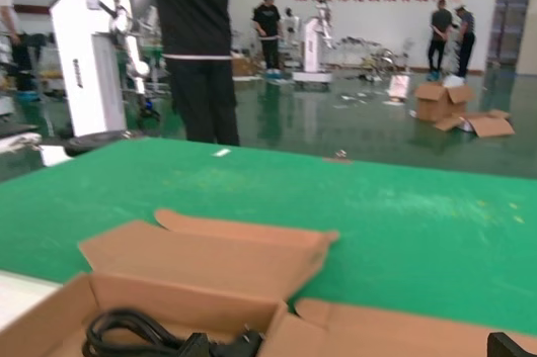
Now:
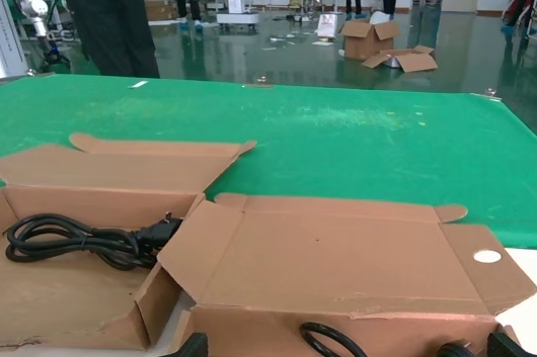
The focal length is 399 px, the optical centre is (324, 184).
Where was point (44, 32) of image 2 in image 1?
[142, 90]
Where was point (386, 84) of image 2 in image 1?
[458, 148]
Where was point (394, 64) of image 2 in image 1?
[468, 128]
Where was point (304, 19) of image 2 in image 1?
[376, 79]
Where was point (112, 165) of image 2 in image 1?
[193, 251]
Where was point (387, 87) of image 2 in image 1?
[460, 153]
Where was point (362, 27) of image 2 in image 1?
[435, 90]
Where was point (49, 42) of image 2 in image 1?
[145, 99]
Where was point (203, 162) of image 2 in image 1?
[283, 254]
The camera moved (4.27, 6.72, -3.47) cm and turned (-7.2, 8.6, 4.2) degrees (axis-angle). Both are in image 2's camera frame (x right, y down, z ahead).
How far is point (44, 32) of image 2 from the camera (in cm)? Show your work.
In image 1: (142, 90)
Lens distortion: small
With the camera's turn undone = (142, 90) rotated by (7.2, -8.6, -4.2) degrees = (45, 42)
Parallax in y = 42 - 32 = 10 px
Pixels from centre = 42 - 184 = -142 px
Depth = (focal length * move down - pixels from centre * move ahead) / parallax = (399 * 6.72 - (-142) * (-3.47)) / 10 = (2681.28 - 492.74) / 10 = 2188.54 / 10 = 218.9 cm
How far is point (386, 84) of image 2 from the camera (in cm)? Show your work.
In image 1: (458, 148)
Lens distortion: small
With the camera's turn undone = (458, 148) rotated by (7.2, -8.6, -4.2) degrees = (391, 91)
Parallax in y = 91 - 84 = 7 px, too small to triangulate
Depth by eye ≈ 319.9 cm
